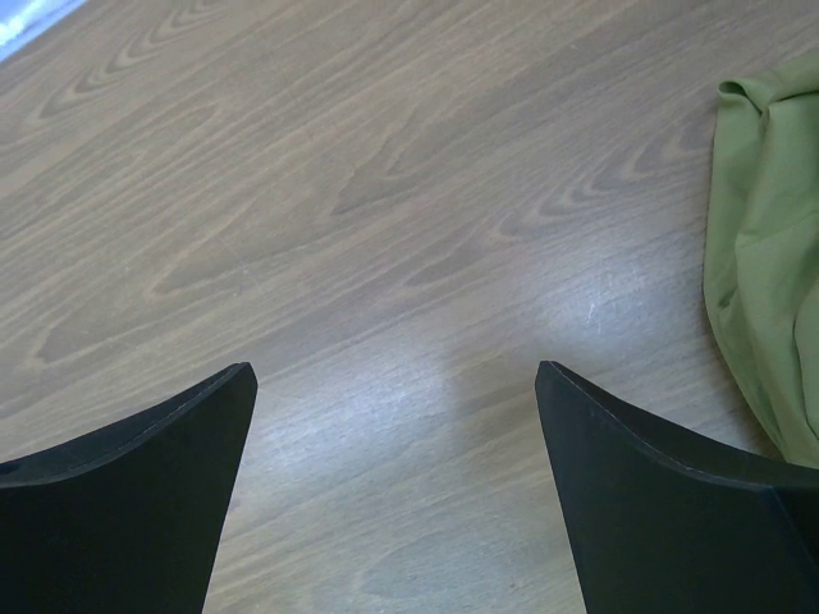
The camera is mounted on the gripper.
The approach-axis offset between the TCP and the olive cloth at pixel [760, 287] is 44 millimeters.
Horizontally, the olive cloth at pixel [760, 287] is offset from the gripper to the right.
